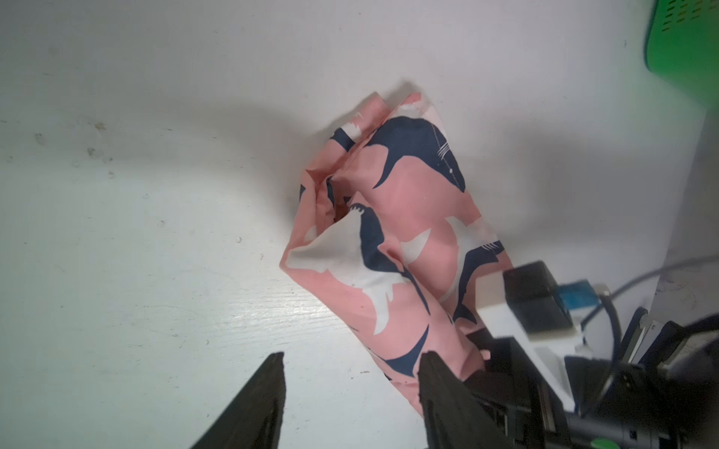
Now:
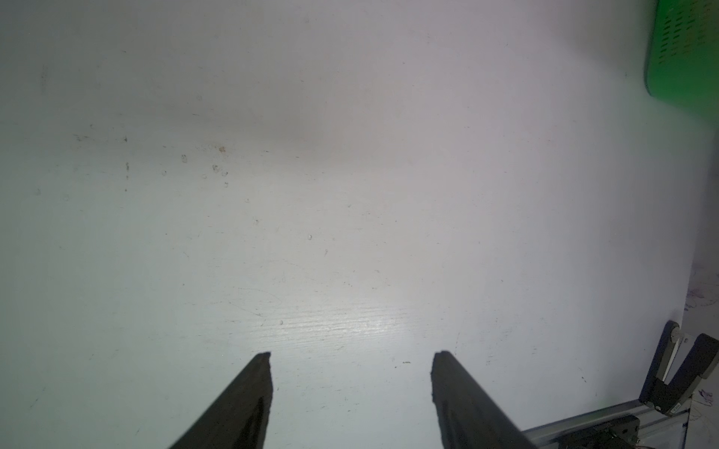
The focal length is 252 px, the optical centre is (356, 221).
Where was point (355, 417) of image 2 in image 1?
[306, 434]
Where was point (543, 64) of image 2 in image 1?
[535, 26]
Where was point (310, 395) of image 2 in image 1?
hidden
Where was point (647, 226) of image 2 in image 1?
[629, 215]
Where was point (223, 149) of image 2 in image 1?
[101, 127]
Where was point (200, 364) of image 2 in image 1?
[99, 398]
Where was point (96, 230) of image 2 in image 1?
out of view
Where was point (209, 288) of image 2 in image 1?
[102, 308]
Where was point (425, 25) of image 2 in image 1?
out of view
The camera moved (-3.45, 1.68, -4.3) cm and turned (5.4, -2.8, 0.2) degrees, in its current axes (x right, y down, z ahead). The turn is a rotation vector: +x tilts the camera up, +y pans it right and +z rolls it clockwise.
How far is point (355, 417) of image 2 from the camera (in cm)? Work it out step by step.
Same point in image 1: (306, 434)
Lens distortion: small, but non-square pixels can throw off triangulation
Estimated depth ~ 26.2 cm
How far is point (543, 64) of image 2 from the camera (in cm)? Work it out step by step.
Same point in image 1: (535, 26)
Lens distortion: small, but non-square pixels can throw off triangulation
Estimated depth ~ 30.2 cm
